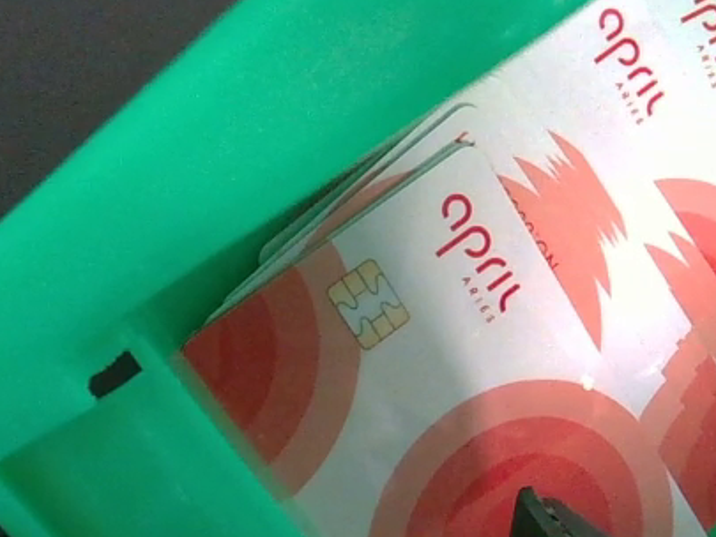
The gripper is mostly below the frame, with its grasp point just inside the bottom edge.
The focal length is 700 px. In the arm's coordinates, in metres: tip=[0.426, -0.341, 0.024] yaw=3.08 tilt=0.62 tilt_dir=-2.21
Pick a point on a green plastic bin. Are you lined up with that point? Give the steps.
Green plastic bin: at (129, 491)
Where the gripper would land, going straight down: (286, 519)
Gap right in the image ≈ -0.027 m
Gap up in the image ≈ 0.012 m
Image right, in the arm's axes = (cos(yaw), sin(yaw)) = (cos(3.08), sin(3.08)) = (-0.998, 0.062)
Image up, in the arm's axes = (-sin(yaw), cos(yaw)) = (-0.062, -0.998)
Move = gap right × image right + gap up × image up = -0.027 × (-0.998, 0.062) + 0.012 × (-0.062, -0.998) = (0.026, -0.014) m
New position = tip + move = (0.426, -0.341) + (0.026, -0.014) = (0.452, -0.355) m
Length of the move = √(0.026² + (-0.014)²) = 0.030 m
Lined up (within 0.02 m)? 0.030 ≥ 0.02, so no
